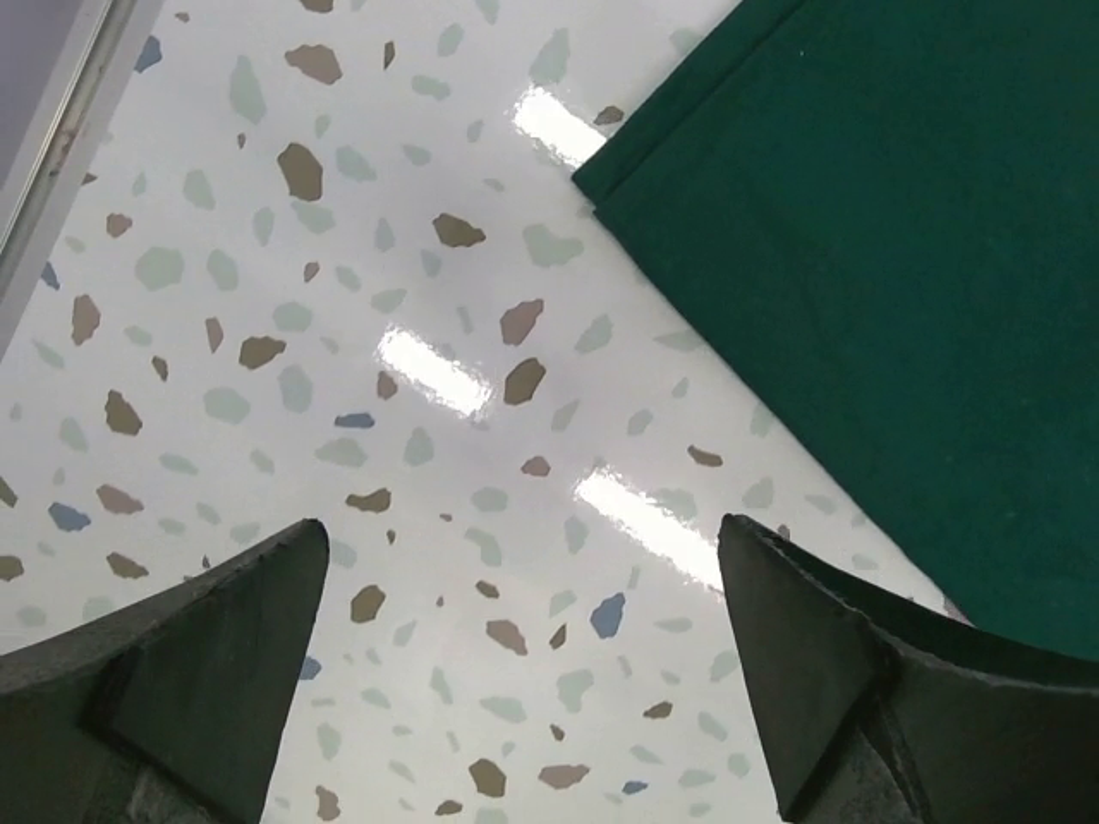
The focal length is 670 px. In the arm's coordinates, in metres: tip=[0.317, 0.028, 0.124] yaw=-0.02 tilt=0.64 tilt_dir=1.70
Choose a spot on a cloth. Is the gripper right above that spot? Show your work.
Cloth: at (856, 184)
Going straight down, the gripper lands at: (567, 419)
Error right in the image: about 0.099 m
Error up in the image: about 0.086 m
Image right, in the arm's axes = (cos(yaw), sin(yaw)) = (cos(-0.02), sin(-0.02)) = (1.000, -0.020)
Image up, in the arm's axes = (-sin(yaw), cos(yaw)) = (0.020, 1.000)
Move = error right * image right + error up * image up = 0.099 * (1.000, -0.020) + 0.086 * (0.020, 1.000) = (0.101, 0.084) m
New position = tip + move = (0.317, 0.028) + (0.101, 0.084) = (0.418, 0.112) m
Distance to move = sqrt(0.101^2 + 0.084^2) = 0.131 m
Lined up (within 0.02 m)? 0.131 >= 0.02, so no
